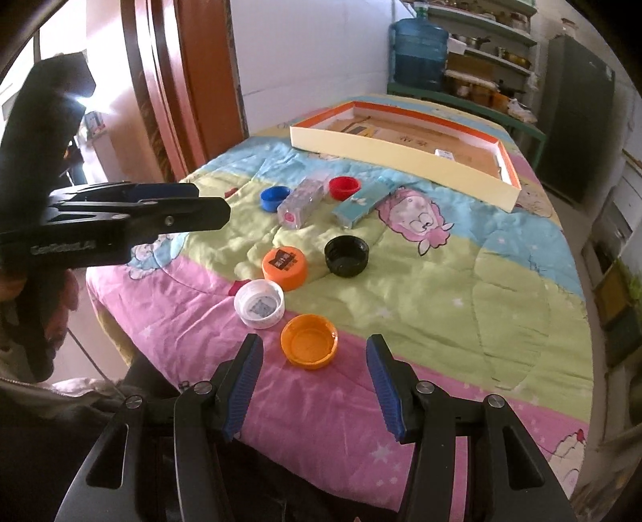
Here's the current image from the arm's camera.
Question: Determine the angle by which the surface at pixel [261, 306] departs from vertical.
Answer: approx. 69°

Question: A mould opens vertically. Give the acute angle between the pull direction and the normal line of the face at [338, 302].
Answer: approx. 0°

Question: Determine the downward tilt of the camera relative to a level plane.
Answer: approx. 48°

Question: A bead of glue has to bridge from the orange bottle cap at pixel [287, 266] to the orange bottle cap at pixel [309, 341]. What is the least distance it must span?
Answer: approx. 2.6 centimetres

